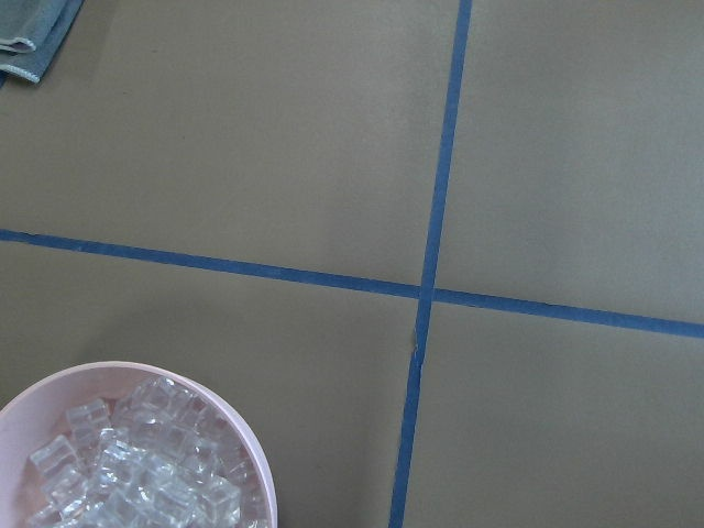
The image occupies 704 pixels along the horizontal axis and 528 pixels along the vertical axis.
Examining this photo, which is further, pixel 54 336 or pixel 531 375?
pixel 54 336

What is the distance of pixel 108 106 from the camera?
0.446m

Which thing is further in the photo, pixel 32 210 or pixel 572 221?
pixel 32 210

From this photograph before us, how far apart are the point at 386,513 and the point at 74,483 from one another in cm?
21.8

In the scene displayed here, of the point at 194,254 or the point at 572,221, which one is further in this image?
the point at 194,254

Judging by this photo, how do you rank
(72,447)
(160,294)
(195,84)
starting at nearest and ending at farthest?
(72,447) < (160,294) < (195,84)

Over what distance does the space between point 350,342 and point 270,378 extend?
0.224ft

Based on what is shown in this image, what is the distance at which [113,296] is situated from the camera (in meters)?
0.418

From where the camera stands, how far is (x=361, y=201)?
40.9 centimetres

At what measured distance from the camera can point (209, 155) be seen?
42.9cm

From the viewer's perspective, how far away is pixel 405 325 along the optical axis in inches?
15.36

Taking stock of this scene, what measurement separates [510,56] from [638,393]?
278mm

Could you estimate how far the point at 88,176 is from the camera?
0.437 m

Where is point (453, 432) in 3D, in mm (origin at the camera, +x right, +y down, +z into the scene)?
(74, 126, 375)

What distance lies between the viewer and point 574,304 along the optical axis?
0.380 meters

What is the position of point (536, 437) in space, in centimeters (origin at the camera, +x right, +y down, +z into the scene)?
(13.2, 12.7, 36.9)

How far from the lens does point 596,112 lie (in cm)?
40.1

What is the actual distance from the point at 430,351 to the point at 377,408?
0.059m

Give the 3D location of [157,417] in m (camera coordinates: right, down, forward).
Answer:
(-0.131, 0.104, 0.341)

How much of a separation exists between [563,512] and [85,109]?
0.503 metres

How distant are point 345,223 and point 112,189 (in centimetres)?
20.3

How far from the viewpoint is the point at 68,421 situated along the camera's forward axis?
1.163 feet

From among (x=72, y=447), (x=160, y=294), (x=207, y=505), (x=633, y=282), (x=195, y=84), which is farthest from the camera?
(x=195, y=84)
